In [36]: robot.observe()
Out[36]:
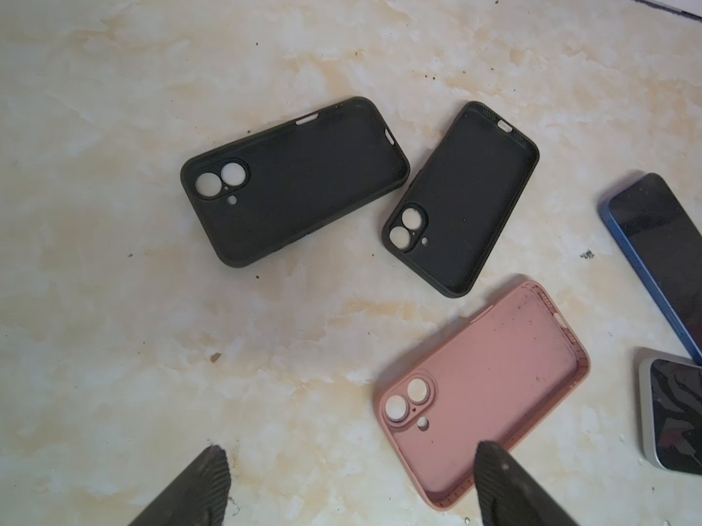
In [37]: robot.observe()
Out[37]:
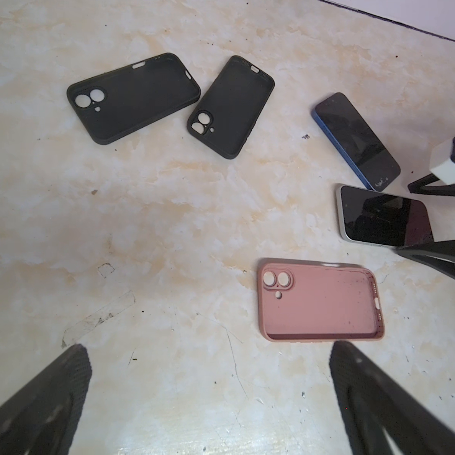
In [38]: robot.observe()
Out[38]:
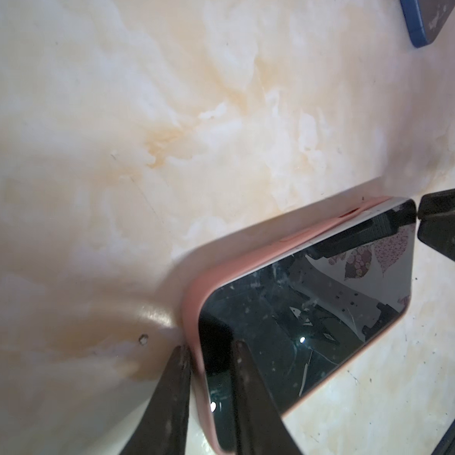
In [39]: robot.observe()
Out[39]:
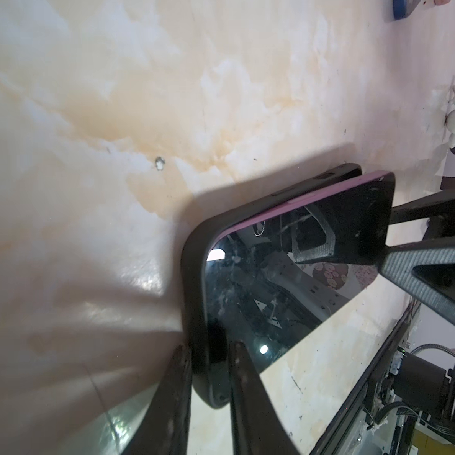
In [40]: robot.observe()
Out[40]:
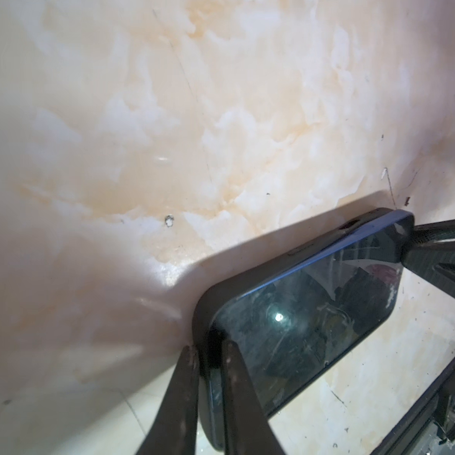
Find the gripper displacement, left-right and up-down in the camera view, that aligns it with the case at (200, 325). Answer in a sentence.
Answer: The end effector points straight at the case at (200, 325) after shifting 0.2 cm to the left and 1.2 cm up.
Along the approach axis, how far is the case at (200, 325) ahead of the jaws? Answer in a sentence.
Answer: Depth-wise, along the approach, the case at (200, 325) lies in front of the fingers by 0.5 cm.
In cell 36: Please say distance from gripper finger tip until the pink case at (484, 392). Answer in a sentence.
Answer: Distance from the claw tips to the pink case at (484, 392) is estimated at 15.7 cm.
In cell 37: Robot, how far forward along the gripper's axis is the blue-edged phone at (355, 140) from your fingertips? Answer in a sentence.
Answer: The blue-edged phone at (355, 140) lies ahead of the gripper tips, along the gripper axis, by 31.3 cm.
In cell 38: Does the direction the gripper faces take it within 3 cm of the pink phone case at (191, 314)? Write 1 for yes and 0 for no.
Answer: 1
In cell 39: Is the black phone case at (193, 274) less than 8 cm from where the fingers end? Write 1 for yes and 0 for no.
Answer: 1
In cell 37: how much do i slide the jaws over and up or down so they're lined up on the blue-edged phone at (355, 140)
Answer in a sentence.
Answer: To aim the arm at the blue-edged phone at (355, 140), jog it 21.8 cm to the right and 1.1 cm up.
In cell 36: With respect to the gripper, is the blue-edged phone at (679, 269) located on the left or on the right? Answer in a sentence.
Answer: The side of the gripper that the blue-edged phone at (679, 269) is on is the right.
